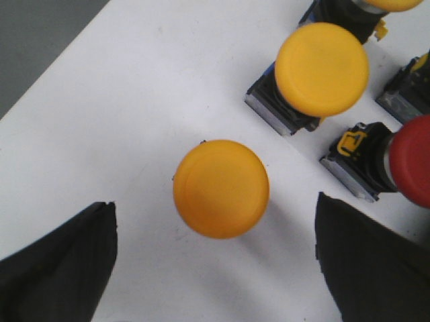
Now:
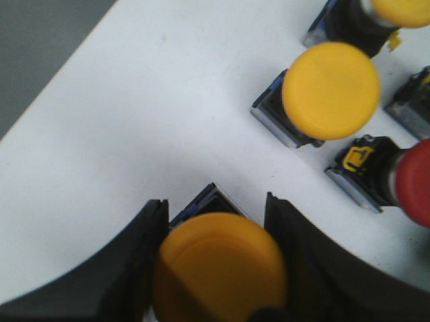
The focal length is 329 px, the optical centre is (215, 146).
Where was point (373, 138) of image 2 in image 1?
[366, 125]
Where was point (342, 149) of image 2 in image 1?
[336, 139]
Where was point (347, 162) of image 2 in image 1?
[341, 147]
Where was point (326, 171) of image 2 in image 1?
[320, 160]
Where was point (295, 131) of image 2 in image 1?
[289, 113]
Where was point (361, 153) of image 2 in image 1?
[355, 138]
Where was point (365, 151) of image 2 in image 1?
[358, 136]
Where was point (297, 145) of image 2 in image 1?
[291, 132]
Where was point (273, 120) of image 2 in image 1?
[267, 106]
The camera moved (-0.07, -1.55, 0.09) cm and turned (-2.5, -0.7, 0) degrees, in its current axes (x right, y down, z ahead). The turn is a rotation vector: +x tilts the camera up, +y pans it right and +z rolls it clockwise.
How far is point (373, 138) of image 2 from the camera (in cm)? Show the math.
Same point in image 1: (366, 125)
Lens distortion: small
Without the rotation = (366, 125) rotated by (2.5, 0.7, 0) degrees = (371, 110)
Disparity in y = 110 - 138 = -28 px
Pixels from centre = 110 - 146 = -36 px
Depth = (focal length · move down - pixels from centre · move ahead) / disparity = (329 · (-1.55) - (-36) · 0.09) / (-28) = (-509.95 - (-3.24)) / (-28) = -506.71 / (-28) = 18.1 cm
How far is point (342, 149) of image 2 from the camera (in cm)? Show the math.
Same point in image 1: (336, 139)
Lens distortion: small
Without the rotation = (336, 139) rotated by (2.5, 0.7, 0) degrees = (341, 125)
Disparity in y = 125 - 149 = -24 px
Pixels from centre = 125 - 146 = -21 px
Depth = (focal length · move down - pixels from centre · move ahead) / disparity = (329 · (-1.55) - (-21) · 0.09) / (-24) = (-509.95 - (-1.89)) / (-24) = -508.06 / (-24) = 21.2 cm
